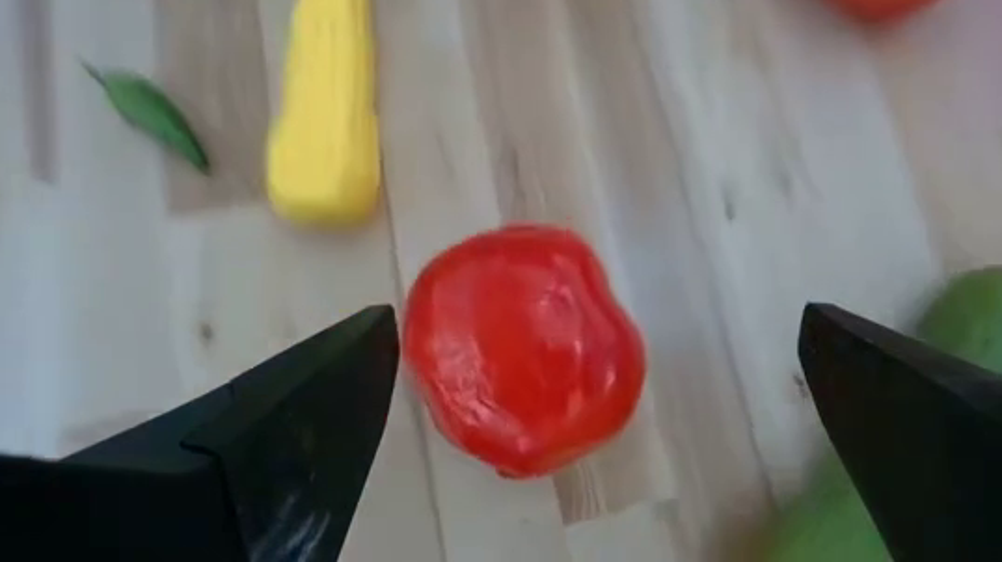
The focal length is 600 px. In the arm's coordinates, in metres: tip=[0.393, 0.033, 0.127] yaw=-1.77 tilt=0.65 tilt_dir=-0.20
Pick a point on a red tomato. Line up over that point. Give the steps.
Red tomato: at (522, 337)
Where the gripper would land: (580, 365)
Offset right in the picture ≈ -0.018 m
Offset up in the picture ≈ 0.008 m
Picture right, in the arm's axes = (cos(yaw), sin(yaw)) = (cos(-1.77), sin(-1.77)) = (-0.198, -0.980)
Picture up, in the arm's axes = (-sin(yaw), cos(yaw)) = (0.980, -0.198)
Move = offset right × picture right + offset up × picture up = -0.018 × (-0.198, -0.980) + 0.008 × (0.980, -0.198) = (0.011, 0.016) m
Target = tip + move = (0.393, 0.033) + (0.011, 0.016) = (0.404, 0.049) m
Length of the move = √(0.011² + 0.016²) = 0.019 m
Lined up before the move (within 0.02 m)? 0.019 < 0.02, so yes
